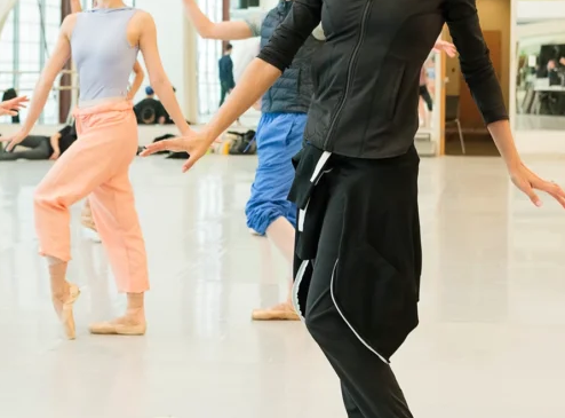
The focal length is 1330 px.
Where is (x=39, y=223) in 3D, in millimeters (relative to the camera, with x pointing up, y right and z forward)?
(-64, -1041, 5689)

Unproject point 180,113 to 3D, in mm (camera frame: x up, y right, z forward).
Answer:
(419, -452, 5849)

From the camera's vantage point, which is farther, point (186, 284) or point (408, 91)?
point (186, 284)

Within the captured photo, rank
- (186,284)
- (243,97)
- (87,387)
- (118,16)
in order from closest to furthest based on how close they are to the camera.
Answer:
(243,97) → (87,387) → (118,16) → (186,284)

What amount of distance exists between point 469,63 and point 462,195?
9562 millimetres

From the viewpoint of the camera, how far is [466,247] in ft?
29.3

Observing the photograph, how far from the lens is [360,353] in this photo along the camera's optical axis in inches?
135

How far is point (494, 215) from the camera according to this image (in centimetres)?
1101

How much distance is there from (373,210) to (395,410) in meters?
0.53

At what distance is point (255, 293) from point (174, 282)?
0.61m

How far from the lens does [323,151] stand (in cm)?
344

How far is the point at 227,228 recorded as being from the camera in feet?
32.3

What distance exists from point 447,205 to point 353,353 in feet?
28.3

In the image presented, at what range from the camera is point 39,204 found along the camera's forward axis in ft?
18.5

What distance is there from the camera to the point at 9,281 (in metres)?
7.28

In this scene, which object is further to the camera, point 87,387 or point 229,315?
point 229,315

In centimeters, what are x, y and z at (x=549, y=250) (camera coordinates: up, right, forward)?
(-27, 175, 877)

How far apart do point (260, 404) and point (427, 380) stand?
0.74 m

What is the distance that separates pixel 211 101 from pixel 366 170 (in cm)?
1738

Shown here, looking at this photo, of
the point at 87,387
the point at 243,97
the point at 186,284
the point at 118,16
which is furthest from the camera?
the point at 186,284

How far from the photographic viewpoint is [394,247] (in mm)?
3420

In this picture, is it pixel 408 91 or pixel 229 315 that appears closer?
pixel 408 91

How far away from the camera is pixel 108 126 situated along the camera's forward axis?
19.0 feet
